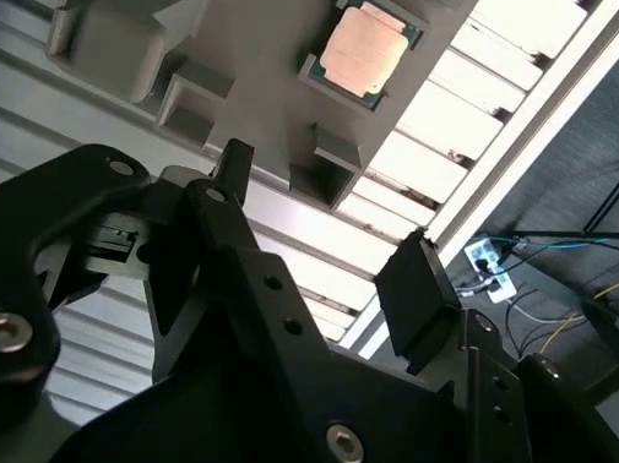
* **estimated 3D distance, the spot at pixel (x=588, y=99) to the spot at pixel (x=59, y=26):** 122.9 cm
* **estimated 3D distance, the spot at pixel (x=0, y=234) to the spot at pixel (x=584, y=323):** 174.4 cm
* **estimated 3D distance, the spot at pixel (x=346, y=304) to the spot at pixel (x=593, y=392):** 167.2 cm
* **nearer item, the spot at pixel (x=412, y=191) vs the spot at pixel (x=0, y=234):** The spot at pixel (x=0, y=234)
* **depth at the spot at pixel (x=346, y=304):** 41.9 cm
* **the spot at pixel (x=588, y=99) depth from viewpoint:** 116.8 cm
* **the spot at pixel (x=593, y=392) depth value:** 169.7 cm
